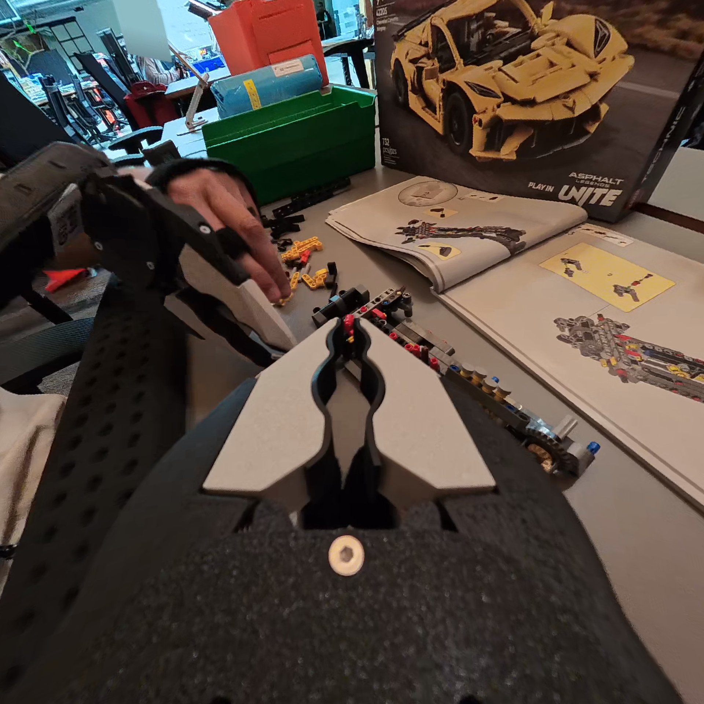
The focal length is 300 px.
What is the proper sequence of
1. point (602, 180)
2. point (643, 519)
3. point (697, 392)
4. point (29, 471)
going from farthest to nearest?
point (602, 180)
point (29, 471)
point (697, 392)
point (643, 519)

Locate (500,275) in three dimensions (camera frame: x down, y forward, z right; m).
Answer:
(-0.074, 0.286, 0.143)

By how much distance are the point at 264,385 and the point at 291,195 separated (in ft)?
1.740

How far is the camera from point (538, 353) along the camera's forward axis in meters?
0.223

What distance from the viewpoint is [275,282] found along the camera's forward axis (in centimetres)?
22.7

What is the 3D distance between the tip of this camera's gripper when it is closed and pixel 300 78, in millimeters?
1281

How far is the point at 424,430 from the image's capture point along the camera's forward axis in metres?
0.077

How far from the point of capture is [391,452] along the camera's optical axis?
72 millimetres

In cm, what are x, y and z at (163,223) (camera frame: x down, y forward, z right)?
(-7.9, 18.1, -11.6)

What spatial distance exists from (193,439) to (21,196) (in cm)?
17.9

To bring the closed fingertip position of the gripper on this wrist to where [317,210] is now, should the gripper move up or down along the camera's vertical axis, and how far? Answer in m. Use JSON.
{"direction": "up", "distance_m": 0.210}

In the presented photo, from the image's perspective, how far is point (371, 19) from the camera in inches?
119.16

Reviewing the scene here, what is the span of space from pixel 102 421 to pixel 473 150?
0.504 metres

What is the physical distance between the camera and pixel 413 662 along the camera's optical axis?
0.128ft

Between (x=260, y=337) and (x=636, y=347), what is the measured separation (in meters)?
0.270

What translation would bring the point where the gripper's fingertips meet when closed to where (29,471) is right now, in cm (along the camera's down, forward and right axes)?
(10.9, 8.0, -25.3)

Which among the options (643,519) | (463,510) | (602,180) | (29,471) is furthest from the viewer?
(602,180)

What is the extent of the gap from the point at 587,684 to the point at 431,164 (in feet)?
1.767

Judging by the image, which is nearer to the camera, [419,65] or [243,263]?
[243,263]

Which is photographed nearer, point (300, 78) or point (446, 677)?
point (446, 677)

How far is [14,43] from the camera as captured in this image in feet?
13.278

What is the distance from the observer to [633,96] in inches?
10.01

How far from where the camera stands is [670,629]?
126 mm

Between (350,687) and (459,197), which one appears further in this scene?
(459,197)

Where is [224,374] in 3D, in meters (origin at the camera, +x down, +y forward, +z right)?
(0.020, 0.272, -0.117)

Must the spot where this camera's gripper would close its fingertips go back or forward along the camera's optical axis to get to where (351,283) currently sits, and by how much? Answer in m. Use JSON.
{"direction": "forward", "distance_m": 0.177}
